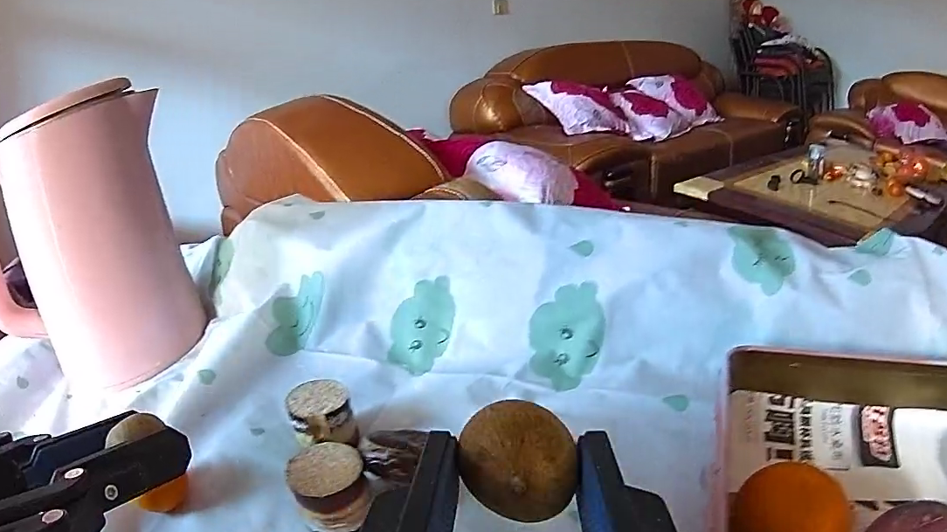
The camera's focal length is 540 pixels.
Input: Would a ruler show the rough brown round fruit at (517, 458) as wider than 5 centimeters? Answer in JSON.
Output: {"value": false}
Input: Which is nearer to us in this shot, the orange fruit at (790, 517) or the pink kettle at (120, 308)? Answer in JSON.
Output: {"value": "orange fruit"}
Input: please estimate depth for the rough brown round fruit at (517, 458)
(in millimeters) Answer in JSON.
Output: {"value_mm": 109}
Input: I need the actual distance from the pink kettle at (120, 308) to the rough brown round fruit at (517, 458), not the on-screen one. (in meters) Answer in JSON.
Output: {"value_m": 0.348}
